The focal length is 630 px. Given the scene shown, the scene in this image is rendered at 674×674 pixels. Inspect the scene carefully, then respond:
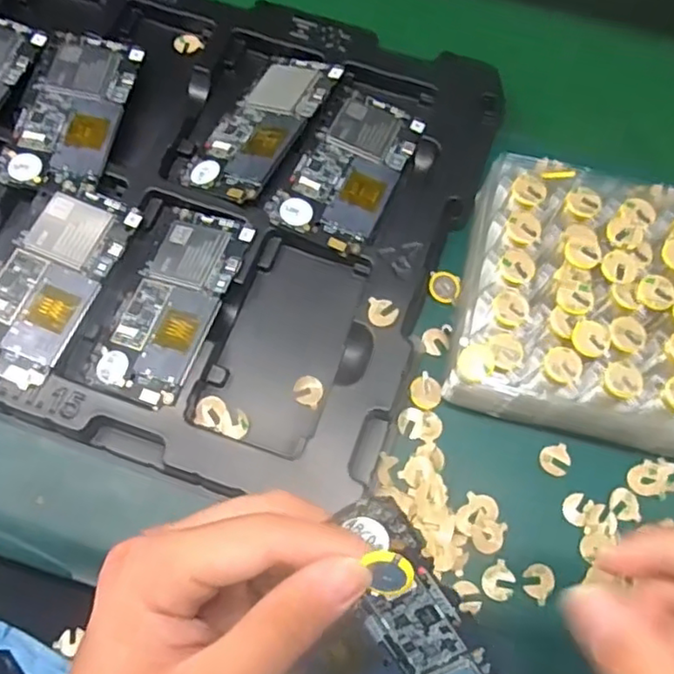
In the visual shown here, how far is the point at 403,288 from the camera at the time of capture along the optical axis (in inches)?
15.25

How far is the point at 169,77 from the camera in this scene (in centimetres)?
44.6

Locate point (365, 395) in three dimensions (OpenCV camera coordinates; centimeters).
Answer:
(1.6, 3.3, 35.9)

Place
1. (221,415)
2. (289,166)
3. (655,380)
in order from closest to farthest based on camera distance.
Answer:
(655,380) < (221,415) < (289,166)

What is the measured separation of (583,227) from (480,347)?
9.5 cm

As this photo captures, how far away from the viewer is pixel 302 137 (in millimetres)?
421

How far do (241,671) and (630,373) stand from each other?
0.242m

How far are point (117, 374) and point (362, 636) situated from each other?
0.682 ft

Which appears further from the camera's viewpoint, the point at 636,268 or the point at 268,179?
the point at 268,179

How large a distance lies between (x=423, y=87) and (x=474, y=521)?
0.299 meters

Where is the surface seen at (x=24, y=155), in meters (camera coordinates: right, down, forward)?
(-0.203, -0.118, 0.411)

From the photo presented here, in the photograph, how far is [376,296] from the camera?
384mm

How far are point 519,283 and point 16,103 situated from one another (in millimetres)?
348

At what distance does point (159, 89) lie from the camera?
439 millimetres

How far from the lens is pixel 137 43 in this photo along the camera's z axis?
1.484 feet

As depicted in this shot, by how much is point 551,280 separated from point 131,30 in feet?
1.132

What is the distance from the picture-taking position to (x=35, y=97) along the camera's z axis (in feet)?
1.396

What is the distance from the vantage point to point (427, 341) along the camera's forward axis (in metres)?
0.393

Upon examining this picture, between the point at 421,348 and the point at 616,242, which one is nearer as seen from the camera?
the point at 616,242

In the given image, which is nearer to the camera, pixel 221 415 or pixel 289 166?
pixel 221 415

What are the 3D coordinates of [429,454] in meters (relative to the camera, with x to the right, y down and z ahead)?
(0.054, 0.068, 0.368)

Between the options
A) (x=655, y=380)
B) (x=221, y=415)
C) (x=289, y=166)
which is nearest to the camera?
(x=655, y=380)

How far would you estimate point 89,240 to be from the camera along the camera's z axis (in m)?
0.388
